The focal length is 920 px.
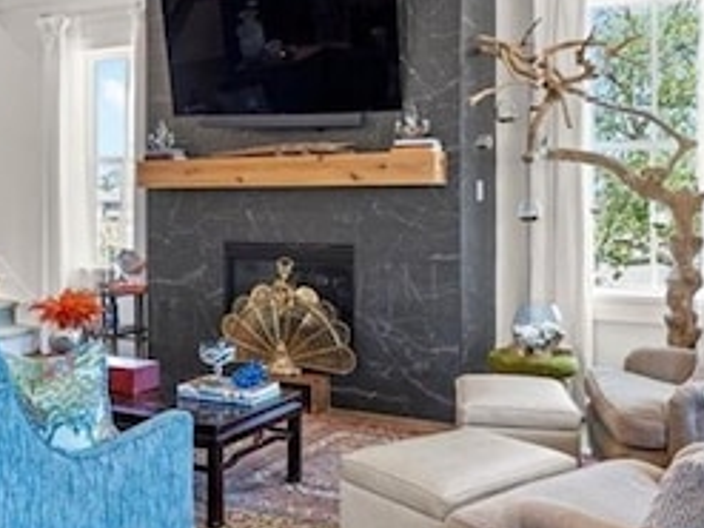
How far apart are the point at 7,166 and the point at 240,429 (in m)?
4.76

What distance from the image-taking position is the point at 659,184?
477 centimetres

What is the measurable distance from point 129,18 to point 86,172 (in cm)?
124

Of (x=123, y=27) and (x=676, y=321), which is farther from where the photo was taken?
(x=123, y=27)

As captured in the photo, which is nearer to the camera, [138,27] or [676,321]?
[676,321]

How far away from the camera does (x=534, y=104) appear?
545 cm

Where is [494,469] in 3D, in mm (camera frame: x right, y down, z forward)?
(403, 597, 2810)

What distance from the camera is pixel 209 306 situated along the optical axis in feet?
19.1

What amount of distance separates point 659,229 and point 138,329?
135 inches

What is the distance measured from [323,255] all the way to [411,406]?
101 centimetres

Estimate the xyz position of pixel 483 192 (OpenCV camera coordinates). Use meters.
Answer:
(0.73, -0.42, 5.40)

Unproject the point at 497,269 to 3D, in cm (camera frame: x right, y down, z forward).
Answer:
(84, 2, 561)

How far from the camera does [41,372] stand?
7.89 ft

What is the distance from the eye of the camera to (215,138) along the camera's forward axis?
5821mm

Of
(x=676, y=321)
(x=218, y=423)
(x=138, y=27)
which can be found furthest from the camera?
(x=138, y=27)

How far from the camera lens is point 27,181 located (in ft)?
23.8

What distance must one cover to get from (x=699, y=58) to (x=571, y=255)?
1.25 metres

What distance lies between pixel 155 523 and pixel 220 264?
127 inches

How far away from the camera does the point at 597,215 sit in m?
5.50

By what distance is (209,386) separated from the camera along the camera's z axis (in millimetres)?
3793

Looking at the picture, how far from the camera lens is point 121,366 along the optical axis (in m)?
3.95

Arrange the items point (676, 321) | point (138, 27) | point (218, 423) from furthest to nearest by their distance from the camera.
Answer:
point (138, 27) > point (676, 321) > point (218, 423)

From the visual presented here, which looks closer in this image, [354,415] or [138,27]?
[354,415]
